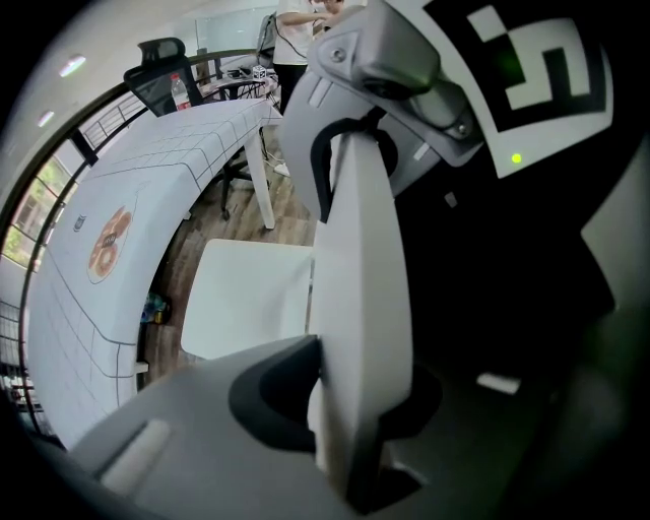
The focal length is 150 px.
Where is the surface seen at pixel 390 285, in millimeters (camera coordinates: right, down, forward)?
(26, 11, 62)

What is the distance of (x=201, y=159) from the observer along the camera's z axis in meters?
0.215

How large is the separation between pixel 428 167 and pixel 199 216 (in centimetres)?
136.5

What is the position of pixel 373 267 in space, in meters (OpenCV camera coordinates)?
(0.019, 0.003, 0.064)

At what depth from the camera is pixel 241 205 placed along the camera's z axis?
1023mm

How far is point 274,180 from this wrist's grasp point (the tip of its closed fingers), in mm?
1362

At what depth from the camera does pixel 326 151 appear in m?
0.090

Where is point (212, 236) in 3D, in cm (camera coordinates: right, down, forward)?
(-79.5, -16.1, 89.8)

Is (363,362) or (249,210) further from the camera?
(249,210)

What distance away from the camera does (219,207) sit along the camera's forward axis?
0.986 metres

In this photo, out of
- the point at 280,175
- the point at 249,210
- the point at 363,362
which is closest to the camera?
the point at 363,362

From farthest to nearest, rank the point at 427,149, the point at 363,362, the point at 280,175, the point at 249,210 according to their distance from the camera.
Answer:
the point at 280,175 → the point at 249,210 → the point at 427,149 → the point at 363,362

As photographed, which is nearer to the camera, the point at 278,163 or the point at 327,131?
the point at 327,131

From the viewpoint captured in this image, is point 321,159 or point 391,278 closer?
point 391,278

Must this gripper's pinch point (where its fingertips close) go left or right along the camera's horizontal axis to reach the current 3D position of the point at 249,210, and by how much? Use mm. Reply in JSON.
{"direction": "left", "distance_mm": 586}

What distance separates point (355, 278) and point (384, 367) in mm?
37

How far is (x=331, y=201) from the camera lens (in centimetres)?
11.5

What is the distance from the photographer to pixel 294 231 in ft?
3.307

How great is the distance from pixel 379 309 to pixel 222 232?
1.160 meters

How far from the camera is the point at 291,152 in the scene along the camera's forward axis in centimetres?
8.1

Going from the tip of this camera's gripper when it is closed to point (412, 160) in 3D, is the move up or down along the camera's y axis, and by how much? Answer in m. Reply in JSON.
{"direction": "up", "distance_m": 0.116}

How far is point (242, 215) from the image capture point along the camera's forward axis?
99.1cm

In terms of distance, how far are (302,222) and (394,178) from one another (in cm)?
99.8

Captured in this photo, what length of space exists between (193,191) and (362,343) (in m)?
0.356

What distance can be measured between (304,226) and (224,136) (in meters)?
0.784

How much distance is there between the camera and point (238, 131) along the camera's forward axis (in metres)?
0.296

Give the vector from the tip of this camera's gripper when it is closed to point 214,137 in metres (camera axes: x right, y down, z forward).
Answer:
(-0.252, -0.316, 0.120)
